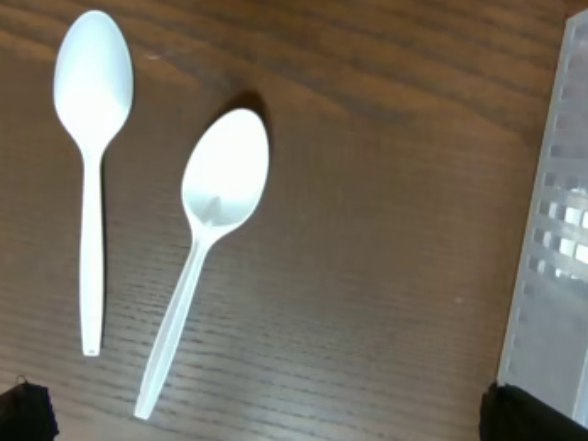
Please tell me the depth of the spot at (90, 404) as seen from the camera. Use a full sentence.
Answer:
The range from the camera to the spot at (90, 404) is 28.2cm.
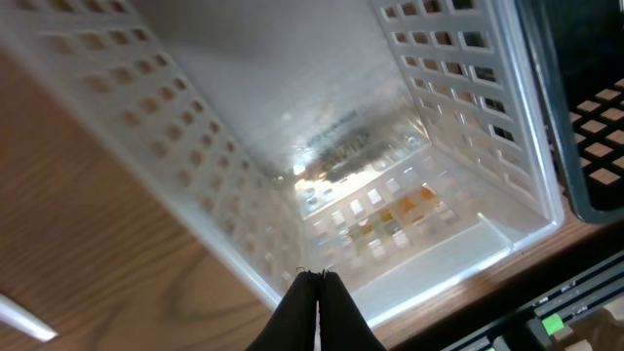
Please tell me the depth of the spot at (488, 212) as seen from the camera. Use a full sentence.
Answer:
The range from the camera to the spot at (488, 212) is 14.8cm.
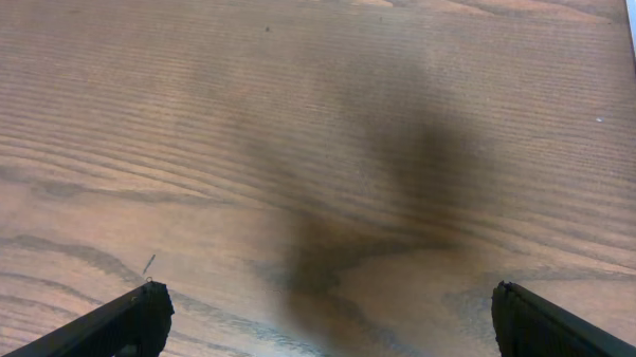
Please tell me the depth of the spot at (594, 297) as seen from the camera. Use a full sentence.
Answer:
The range from the camera to the spot at (594, 297) is 18.5cm.
